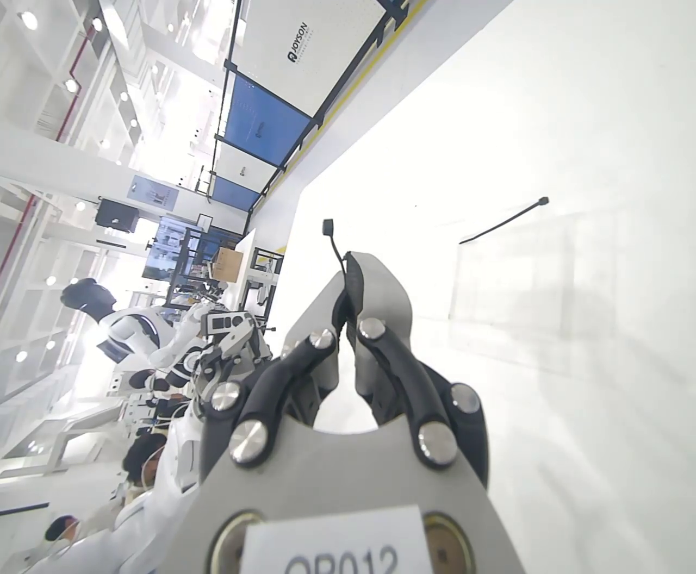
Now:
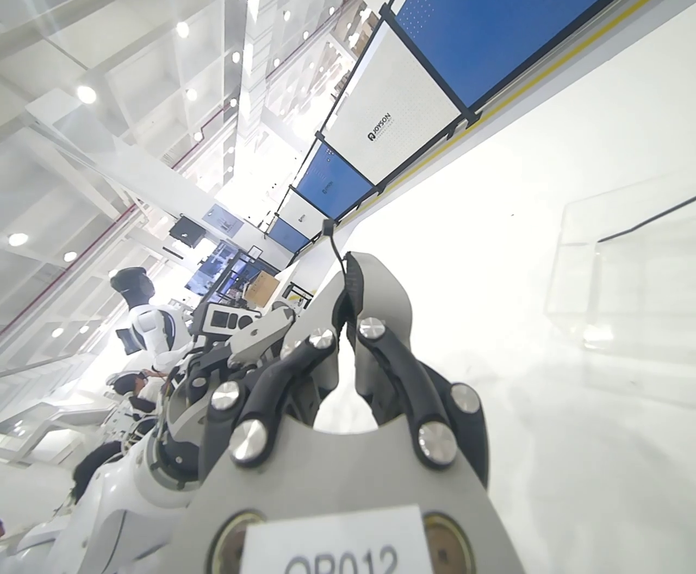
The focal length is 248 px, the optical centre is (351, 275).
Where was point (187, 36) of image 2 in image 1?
out of view
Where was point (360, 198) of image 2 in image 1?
[301, 136]
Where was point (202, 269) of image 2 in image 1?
[153, 252]
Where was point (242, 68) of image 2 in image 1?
out of view
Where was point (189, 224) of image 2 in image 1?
[115, 207]
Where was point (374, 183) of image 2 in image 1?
[311, 116]
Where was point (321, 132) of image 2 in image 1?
[231, 60]
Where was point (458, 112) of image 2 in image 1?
[382, 9]
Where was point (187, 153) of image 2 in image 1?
[68, 113]
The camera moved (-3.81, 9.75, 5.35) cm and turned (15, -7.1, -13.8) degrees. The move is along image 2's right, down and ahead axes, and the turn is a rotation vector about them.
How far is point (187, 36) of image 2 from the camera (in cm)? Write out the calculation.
Same point in image 1: out of view, so can't triangulate
Depth ≈ 378.6 cm
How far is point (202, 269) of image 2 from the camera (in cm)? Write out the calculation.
Same point in image 1: (153, 252)
Lens distortion: small
Without the rotation = (153, 252) rotated by (-15, 7.1, 13.8) degrees = (203, 277)
Parallax in y = 277 - 269 = 8 px, too small to triangulate
Depth ≈ 412.4 cm
